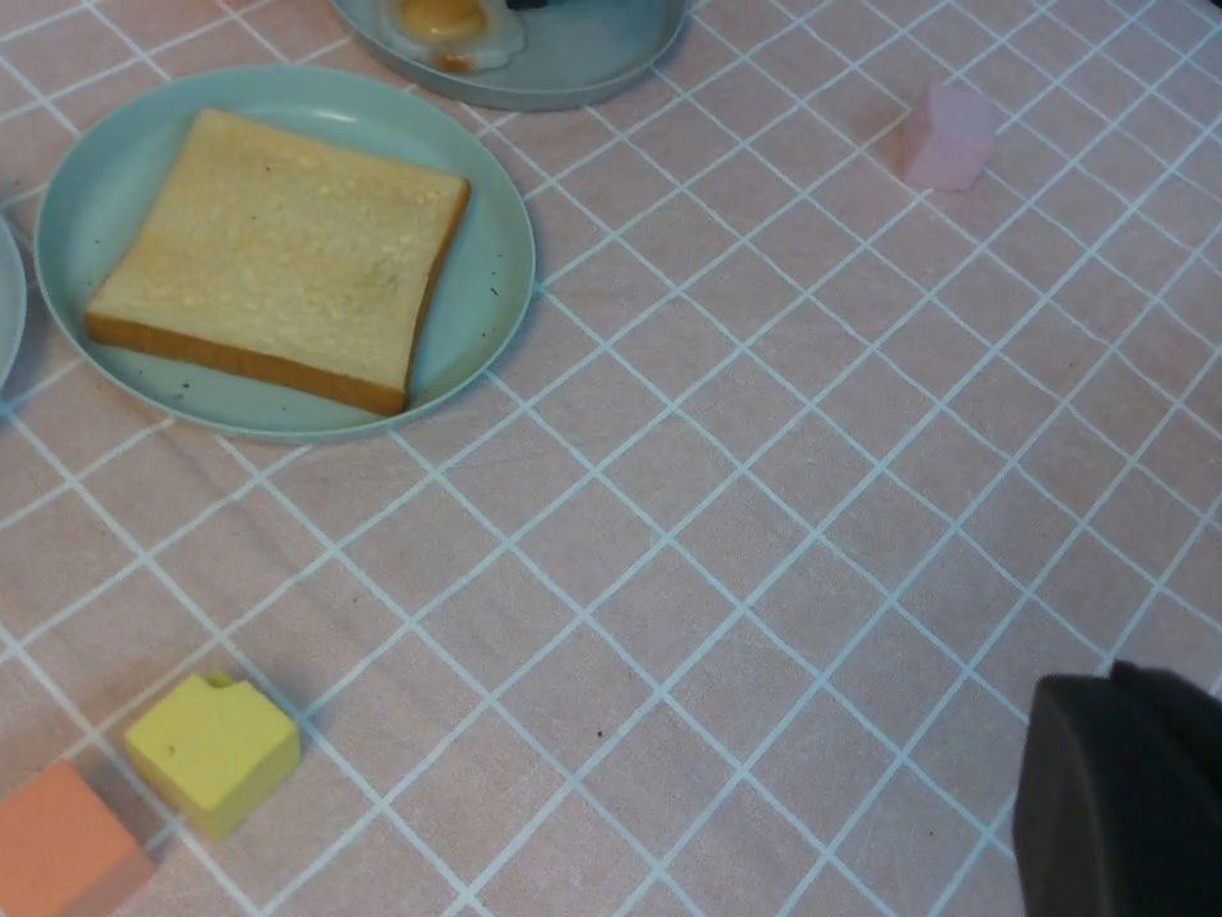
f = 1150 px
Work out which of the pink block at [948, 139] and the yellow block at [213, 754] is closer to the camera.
The yellow block
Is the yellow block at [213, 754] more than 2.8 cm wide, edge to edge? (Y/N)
Y
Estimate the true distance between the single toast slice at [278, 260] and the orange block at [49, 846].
23.7 cm
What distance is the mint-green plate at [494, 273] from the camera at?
54.0 cm
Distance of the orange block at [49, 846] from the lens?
32.8 cm
